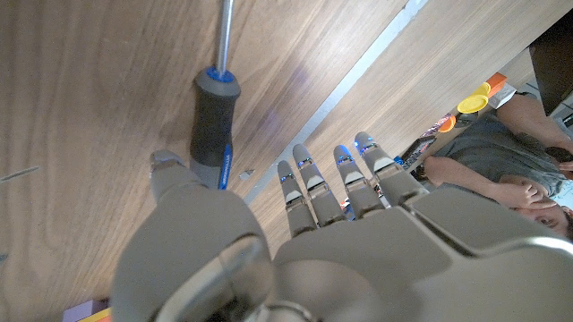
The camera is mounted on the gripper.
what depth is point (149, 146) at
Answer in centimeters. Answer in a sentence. It's about 12.9 centimetres away.
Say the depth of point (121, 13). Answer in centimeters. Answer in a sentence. It's roughly 8.3 centimetres from the lens.
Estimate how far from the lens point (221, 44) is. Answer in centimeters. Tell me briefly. Depth: 10.2 centimetres.
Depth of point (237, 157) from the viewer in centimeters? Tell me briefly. Depth: 17.1 centimetres.
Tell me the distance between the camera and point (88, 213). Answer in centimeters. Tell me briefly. Looks like 14.5 centimetres.
